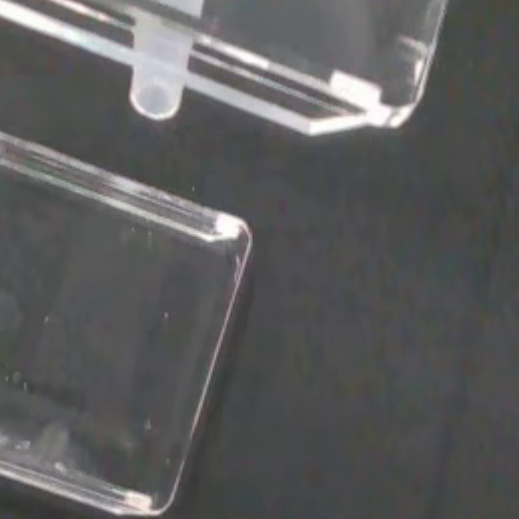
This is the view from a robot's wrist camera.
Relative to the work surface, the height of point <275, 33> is 0.185 m.
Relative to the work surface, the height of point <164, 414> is 0.000 m.
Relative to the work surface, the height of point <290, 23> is 0.185 m.
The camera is 0.320 m above the work surface.
